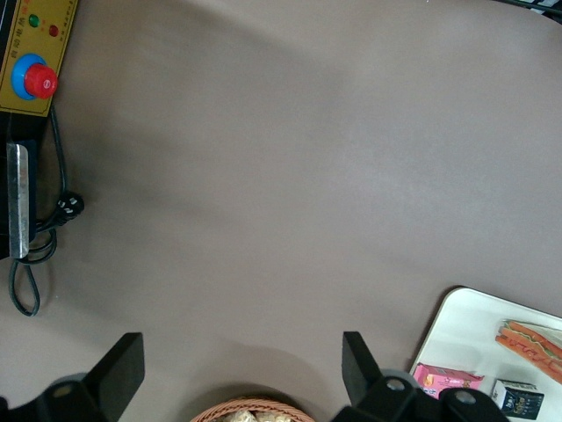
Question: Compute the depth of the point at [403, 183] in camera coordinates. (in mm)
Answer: 518 millimetres

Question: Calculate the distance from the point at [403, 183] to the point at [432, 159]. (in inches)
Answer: 2.2 inches

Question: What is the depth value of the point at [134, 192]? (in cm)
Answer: 52.3 centimetres

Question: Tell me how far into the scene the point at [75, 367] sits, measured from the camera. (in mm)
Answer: 585 millimetres

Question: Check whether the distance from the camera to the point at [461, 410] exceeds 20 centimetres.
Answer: no

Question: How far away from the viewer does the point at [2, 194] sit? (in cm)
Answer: 37.5 centimetres

